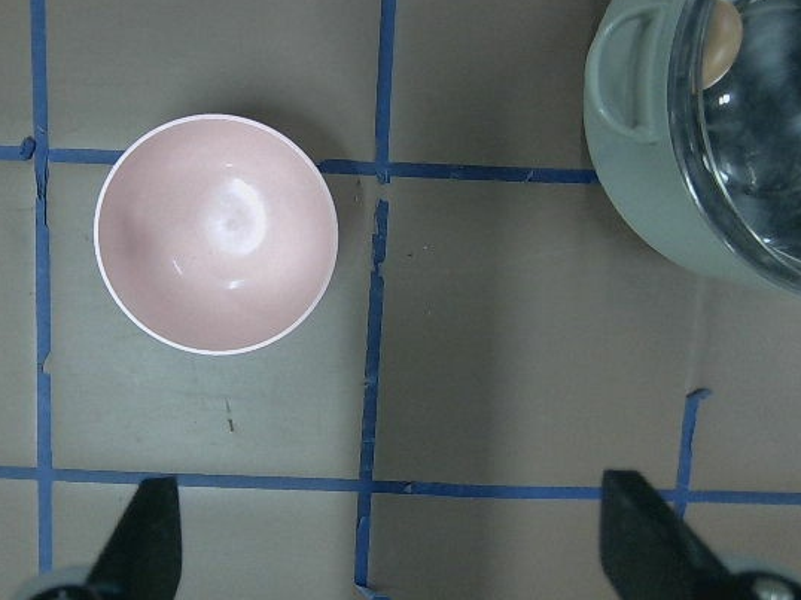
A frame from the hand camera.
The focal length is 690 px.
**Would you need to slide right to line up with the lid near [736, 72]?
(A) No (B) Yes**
(B)

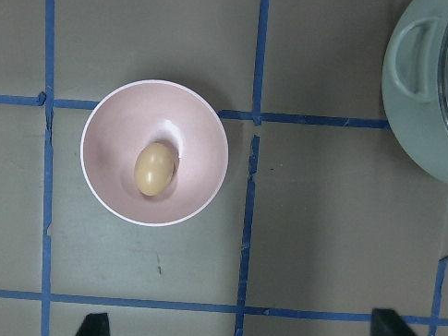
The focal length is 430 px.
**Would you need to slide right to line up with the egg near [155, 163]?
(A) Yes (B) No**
(B)

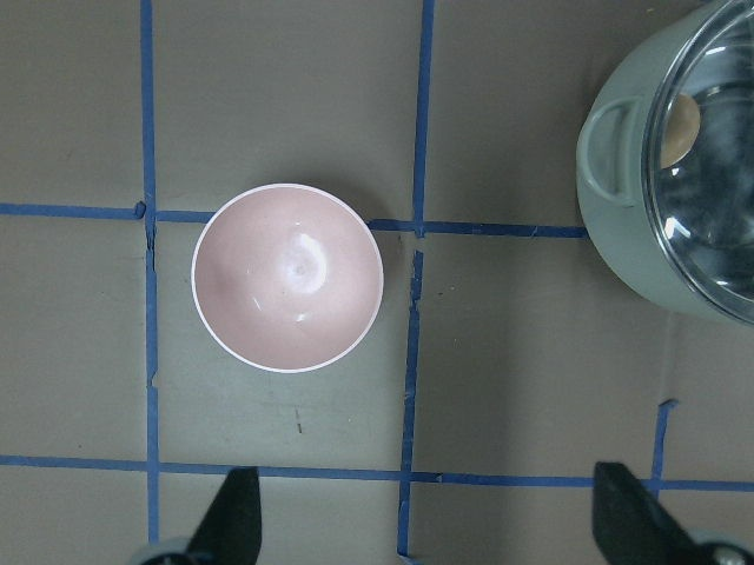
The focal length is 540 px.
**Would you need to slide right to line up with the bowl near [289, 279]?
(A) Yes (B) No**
(B)

